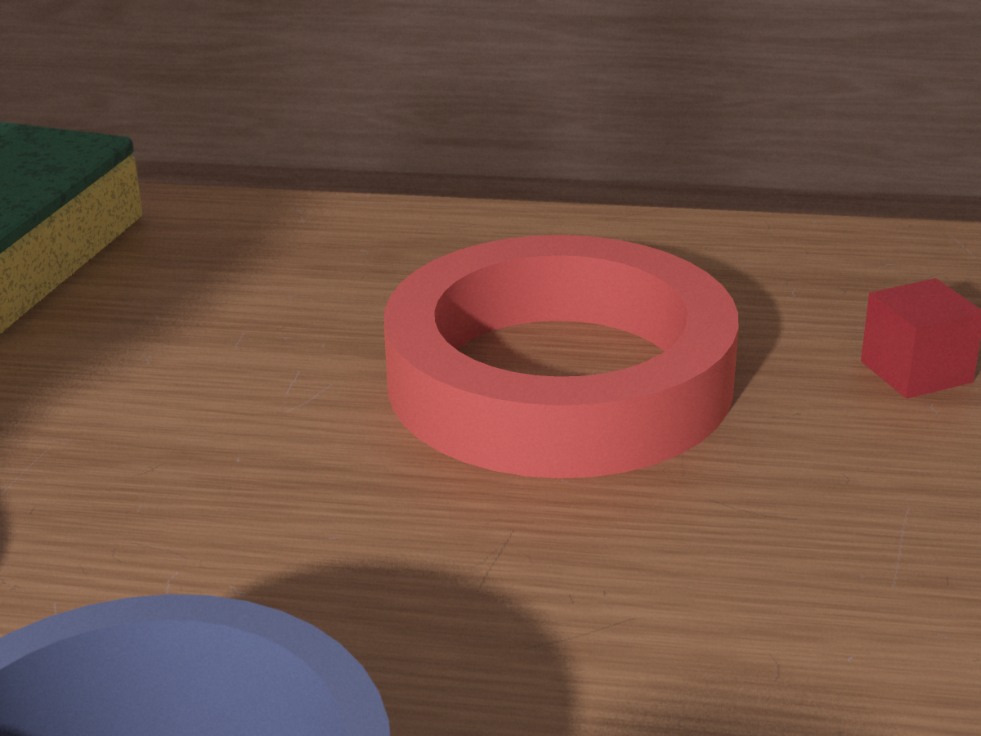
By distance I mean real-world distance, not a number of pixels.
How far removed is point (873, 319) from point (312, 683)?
0.810 ft

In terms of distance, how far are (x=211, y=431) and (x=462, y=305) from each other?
0.09 meters

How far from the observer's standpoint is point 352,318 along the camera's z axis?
0.52m

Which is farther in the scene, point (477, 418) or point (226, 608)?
point (477, 418)

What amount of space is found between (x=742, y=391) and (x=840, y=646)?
117mm

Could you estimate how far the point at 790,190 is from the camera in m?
2.83

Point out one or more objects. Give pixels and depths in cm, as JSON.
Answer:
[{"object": "block", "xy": [921, 338], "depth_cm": 45.9}]

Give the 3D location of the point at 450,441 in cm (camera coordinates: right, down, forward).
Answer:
(-1.1, 2.1, 44.2)

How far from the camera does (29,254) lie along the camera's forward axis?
0.52 metres

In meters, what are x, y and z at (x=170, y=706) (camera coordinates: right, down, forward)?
(-0.065, 0.069, 0.318)

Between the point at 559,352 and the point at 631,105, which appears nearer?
the point at 559,352

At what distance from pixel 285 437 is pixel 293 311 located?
0.254 feet

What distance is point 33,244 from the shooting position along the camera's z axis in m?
0.52

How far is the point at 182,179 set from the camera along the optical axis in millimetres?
2913

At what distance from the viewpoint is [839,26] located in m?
2.68

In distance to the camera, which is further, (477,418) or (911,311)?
(911,311)

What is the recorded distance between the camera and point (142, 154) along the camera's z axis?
9.792 feet

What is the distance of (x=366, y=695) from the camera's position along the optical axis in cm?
28.8
